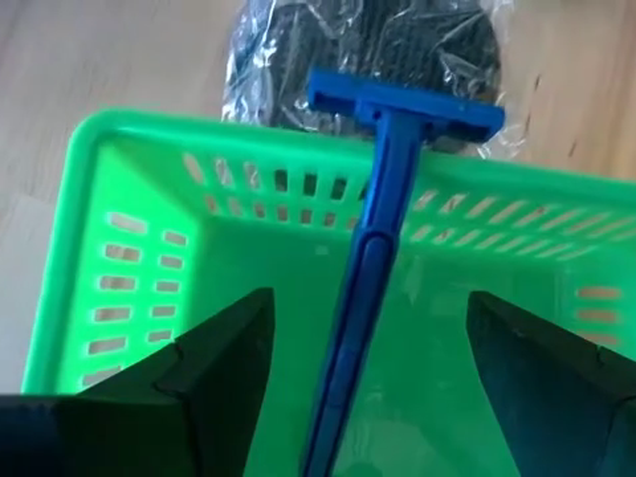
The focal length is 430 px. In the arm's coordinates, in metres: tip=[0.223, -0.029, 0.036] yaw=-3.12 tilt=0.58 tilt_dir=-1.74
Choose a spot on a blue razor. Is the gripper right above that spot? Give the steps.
Blue razor: at (370, 252)
Spot straight below the gripper: (349, 322)
Error right in the image ≈ -0.006 m (as if seen from straight overhead; perspective puts the point's pixel right of the landing spot)
Error up in the image ≈ 0.011 m
Image right, in the arm's axes = (cos(yaw), sin(yaw)) = (cos(-3.12), sin(-3.12)) = (-1.000, -0.022)
Image up, in the arm's axes = (-sin(yaw), cos(yaw)) = (0.022, -1.000)
Move = error right × image right + error up × image up = -0.006 × (-1.000, -0.022) + 0.011 × (0.022, -1.000) = (0.006, -0.011) m
New position = tip + move = (0.223, -0.029) + (0.006, -0.011) = (0.229, -0.040) m
Distance to move = √(0.006² + (-0.011)²) = 0.013 m
Lined up (within 0.02 m)? 0.013 < 0.02, so yes
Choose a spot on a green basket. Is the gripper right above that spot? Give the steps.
Green basket: at (119, 199)
Spot straight below the gripper: (349, 322)
Error right in the image ≈ -0.060 m
Error up in the image ≈ 0.026 m
Image right, in the arm's axes = (cos(yaw), sin(yaw)) = (cos(-3.12), sin(-3.12)) = (-1.000, -0.022)
Image up, in the arm's axes = (-sin(yaw), cos(yaw)) = (0.022, -1.000)
Move = error right × image right + error up × image up = -0.060 × (-1.000, -0.022) + 0.026 × (0.022, -1.000) = (0.061, -0.025) m
New position = tip + move = (0.223, -0.029) + (0.061, -0.025) = (0.284, -0.054) m
Distance to move = √(0.061² + (-0.025)²) = 0.066 m
Lined up (within 0.02 m)? 0.066 ≥ 0.02, so no
